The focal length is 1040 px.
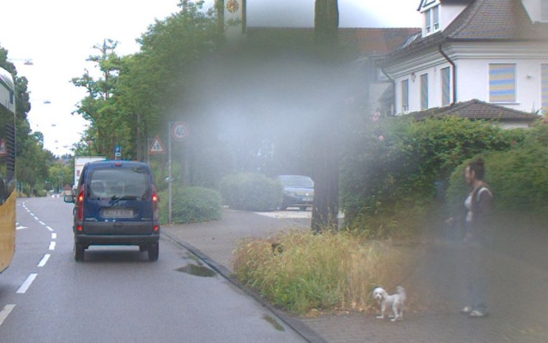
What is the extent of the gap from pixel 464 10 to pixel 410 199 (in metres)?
19.3

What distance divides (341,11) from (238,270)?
13.3 feet

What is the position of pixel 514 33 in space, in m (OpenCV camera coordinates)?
(8.88, -4.89, 39.93)

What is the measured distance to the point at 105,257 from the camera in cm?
2029

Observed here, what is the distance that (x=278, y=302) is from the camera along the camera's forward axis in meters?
12.2

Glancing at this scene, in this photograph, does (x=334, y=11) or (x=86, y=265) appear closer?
(x=334, y=11)

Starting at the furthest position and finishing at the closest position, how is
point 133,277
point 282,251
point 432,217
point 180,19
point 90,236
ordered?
point 180,19
point 432,217
point 90,236
point 133,277
point 282,251

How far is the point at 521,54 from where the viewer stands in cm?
4023

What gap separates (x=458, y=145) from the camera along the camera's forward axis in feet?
83.3

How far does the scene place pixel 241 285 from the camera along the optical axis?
15220 mm

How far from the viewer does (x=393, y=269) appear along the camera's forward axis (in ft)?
39.0

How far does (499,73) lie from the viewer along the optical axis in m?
40.2

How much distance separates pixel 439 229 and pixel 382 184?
1646 millimetres

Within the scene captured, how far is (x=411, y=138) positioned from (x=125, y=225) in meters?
8.96

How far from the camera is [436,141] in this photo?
2535cm

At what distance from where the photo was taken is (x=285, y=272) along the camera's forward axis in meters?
12.8

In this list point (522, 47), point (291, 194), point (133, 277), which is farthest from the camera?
point (291, 194)

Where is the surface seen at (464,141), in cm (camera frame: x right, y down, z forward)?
(452, -68, 2548)

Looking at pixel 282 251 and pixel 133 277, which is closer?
pixel 282 251

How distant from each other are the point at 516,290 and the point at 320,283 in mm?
2724

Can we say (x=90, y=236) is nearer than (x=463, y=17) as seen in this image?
Yes

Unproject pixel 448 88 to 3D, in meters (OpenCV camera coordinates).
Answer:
(6.71, -3.04, 41.23)

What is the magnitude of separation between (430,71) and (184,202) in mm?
13632
